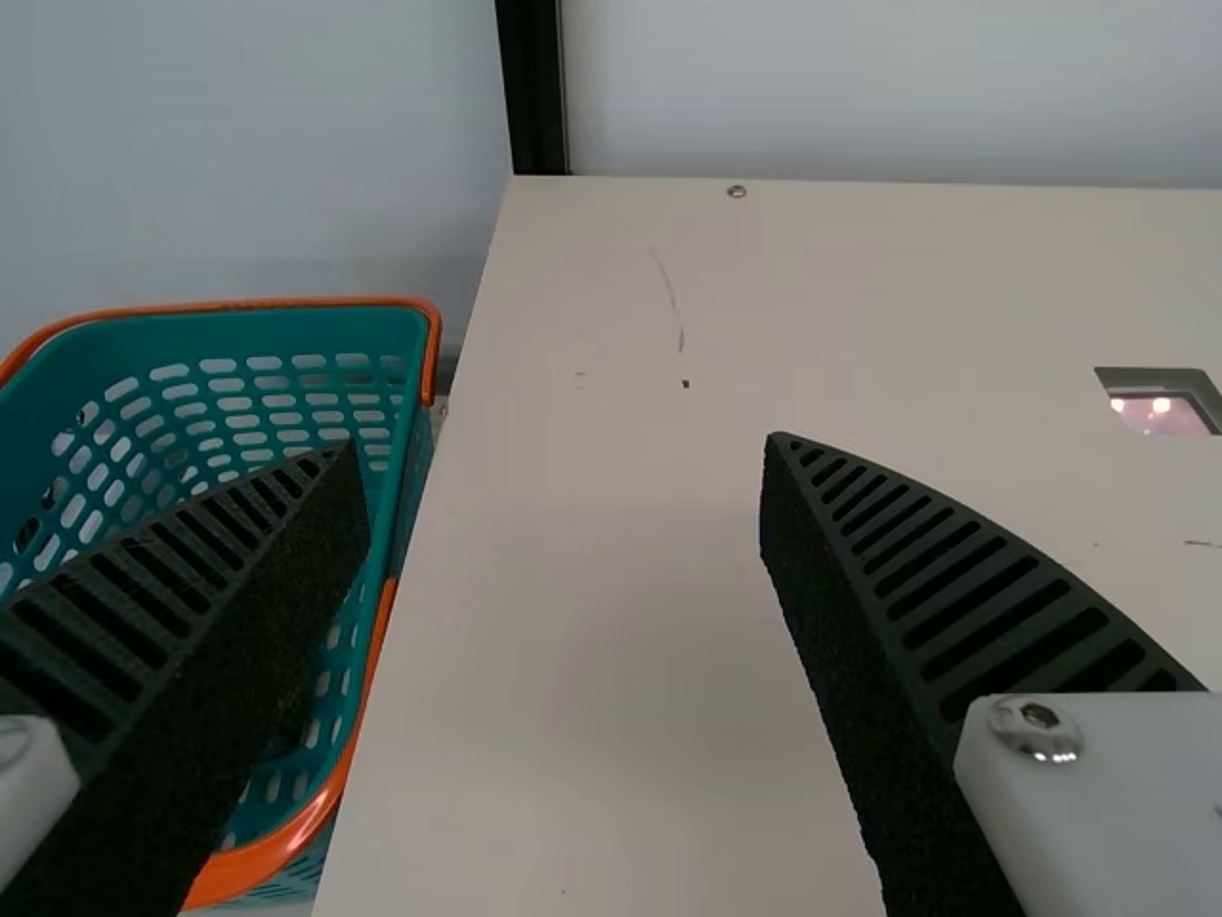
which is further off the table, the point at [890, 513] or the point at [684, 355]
The point at [890, 513] is higher.
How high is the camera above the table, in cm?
The camera is at 28.9 cm.
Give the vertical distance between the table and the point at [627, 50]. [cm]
Its height is 7.1 cm.
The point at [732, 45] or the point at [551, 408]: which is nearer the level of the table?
It's the point at [551, 408].
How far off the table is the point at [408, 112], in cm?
Its height is 2.3 cm.
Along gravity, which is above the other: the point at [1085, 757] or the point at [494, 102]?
It's the point at [1085, 757].
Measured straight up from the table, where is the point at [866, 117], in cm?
Its height is 2.4 cm.
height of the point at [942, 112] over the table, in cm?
Its height is 2.9 cm.
